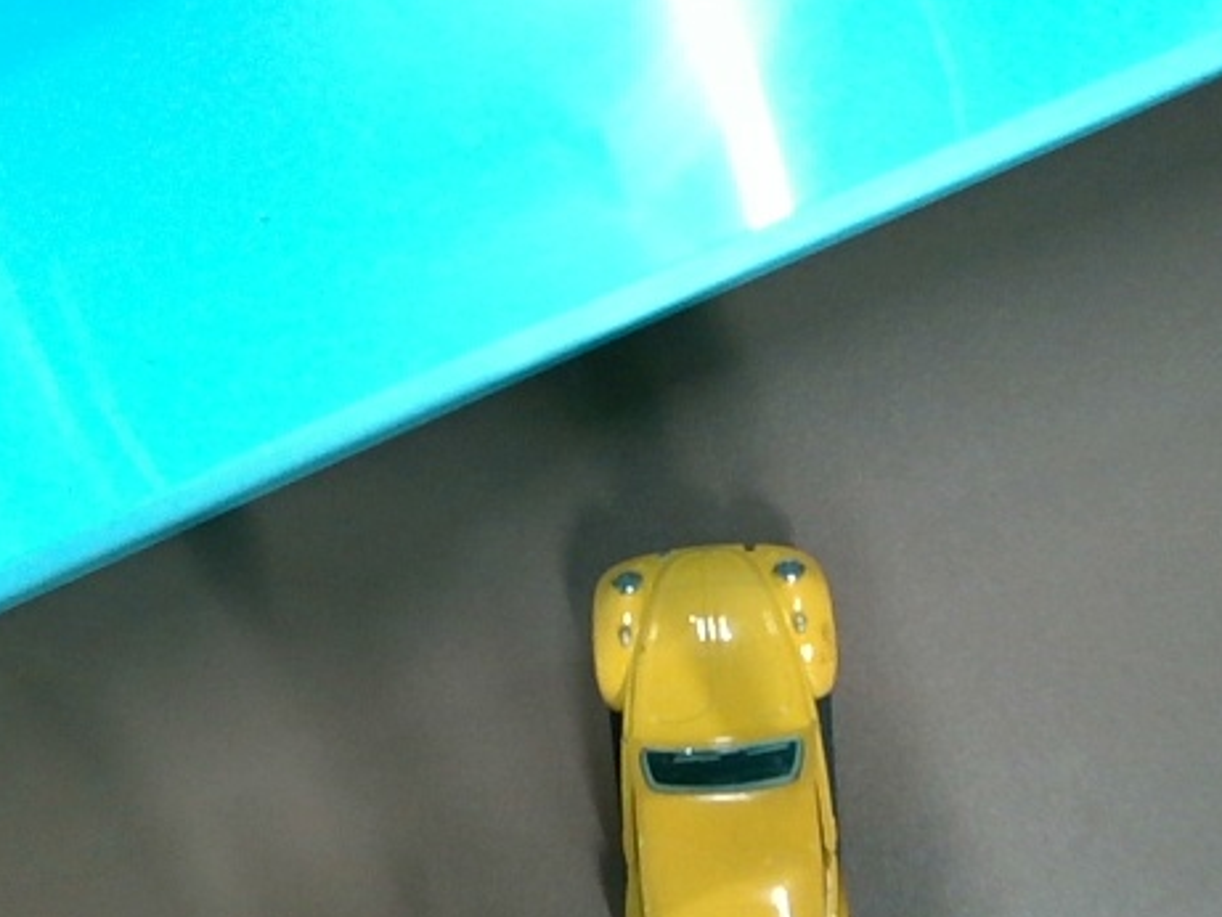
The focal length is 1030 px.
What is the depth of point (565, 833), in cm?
22.9
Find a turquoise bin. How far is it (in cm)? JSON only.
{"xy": [178, 229], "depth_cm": 20.6}
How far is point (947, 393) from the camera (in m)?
0.206
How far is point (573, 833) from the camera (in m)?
0.229
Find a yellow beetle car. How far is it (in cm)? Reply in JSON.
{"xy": [714, 640], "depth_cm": 19.5}
